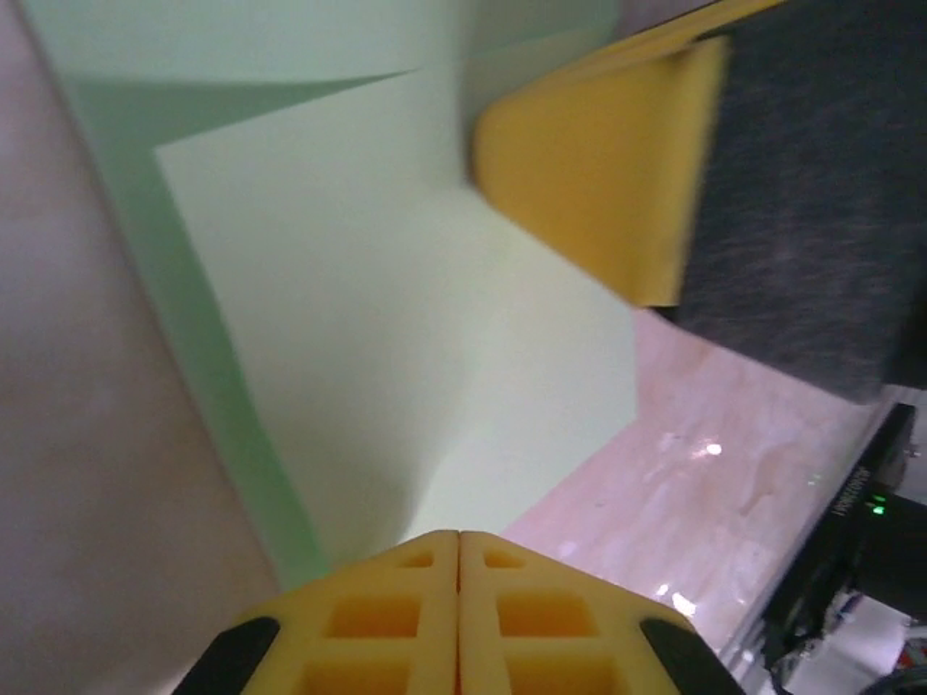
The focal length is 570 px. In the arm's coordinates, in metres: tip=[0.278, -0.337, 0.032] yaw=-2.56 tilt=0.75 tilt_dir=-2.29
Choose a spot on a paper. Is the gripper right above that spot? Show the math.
Paper: at (436, 368)
Where the gripper would land: (398, 518)
Gap right in the picture: about 0.010 m
Gap up in the picture: about 0.027 m
Picture right, in the arm's axes = (cos(yaw), sin(yaw)) = (cos(-2.56), sin(-2.56)) = (-0.836, -0.549)
Picture up, in the arm's axes = (-sin(yaw), cos(yaw)) = (0.549, -0.836)
Move = gap right * picture right + gap up * picture up = 0.010 * (-0.836, -0.549) + 0.027 * (0.549, -0.836) = (0.006, -0.028) m
New position = tip + move = (0.278, -0.337) + (0.006, -0.028) = (0.284, -0.365) m
Length of the move = sqrt(0.006^2 + (-0.028)^2) = 0.029 m
Lined up (within 0.02 m)? 0.029 >= 0.02, so no
